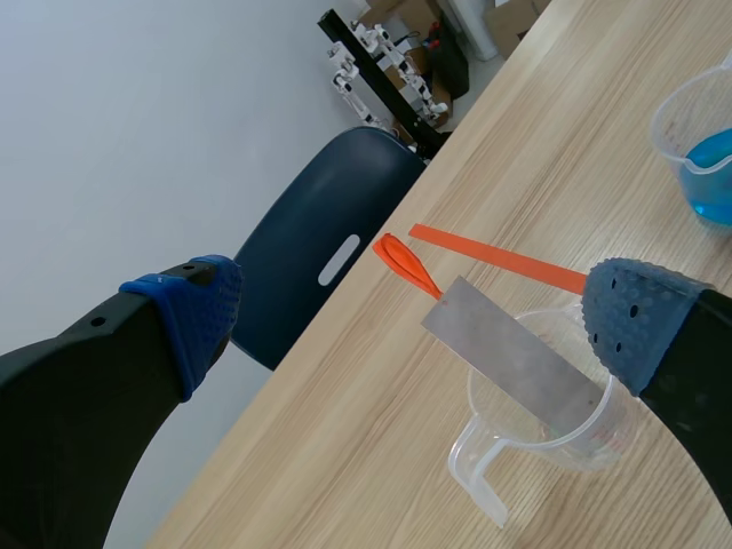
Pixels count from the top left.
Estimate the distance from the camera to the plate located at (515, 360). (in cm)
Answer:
~30.8 cm
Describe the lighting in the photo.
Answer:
Bright, fairly even indoor light
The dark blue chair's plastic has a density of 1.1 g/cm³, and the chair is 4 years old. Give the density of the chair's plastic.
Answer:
1.1 g/cm³
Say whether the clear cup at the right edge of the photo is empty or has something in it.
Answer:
It has blue liquid in it.
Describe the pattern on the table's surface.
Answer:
The table has a light wood-grain pattern of fine streaks.
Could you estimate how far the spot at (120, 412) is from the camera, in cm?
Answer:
~7.9 cm
